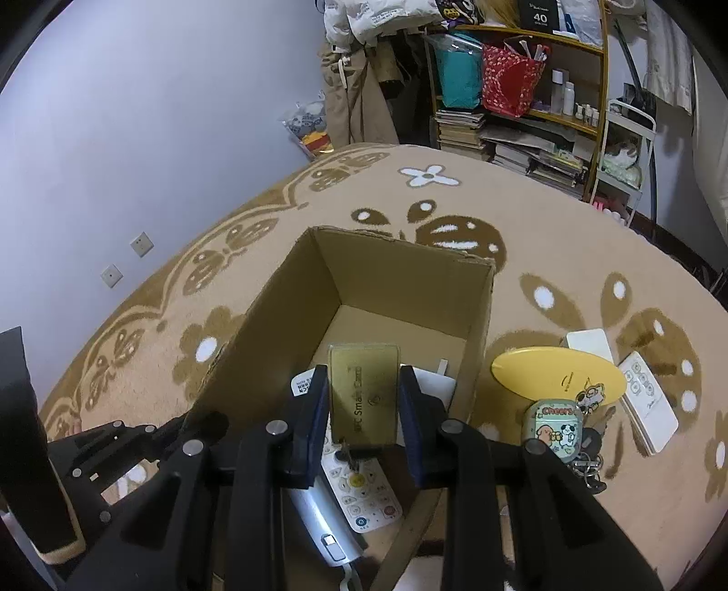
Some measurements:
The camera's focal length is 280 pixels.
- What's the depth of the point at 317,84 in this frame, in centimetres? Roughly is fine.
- The point at 317,84 sits about 107 centimetres away.
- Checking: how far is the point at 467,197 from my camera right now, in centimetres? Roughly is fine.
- Looks like 38 centimetres.
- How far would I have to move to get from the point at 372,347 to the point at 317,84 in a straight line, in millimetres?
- Close to 1465 millimetres.
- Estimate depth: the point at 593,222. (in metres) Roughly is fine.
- That's 0.31 metres.
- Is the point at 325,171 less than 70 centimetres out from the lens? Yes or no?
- Yes.
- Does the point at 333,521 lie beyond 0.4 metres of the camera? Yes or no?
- No.
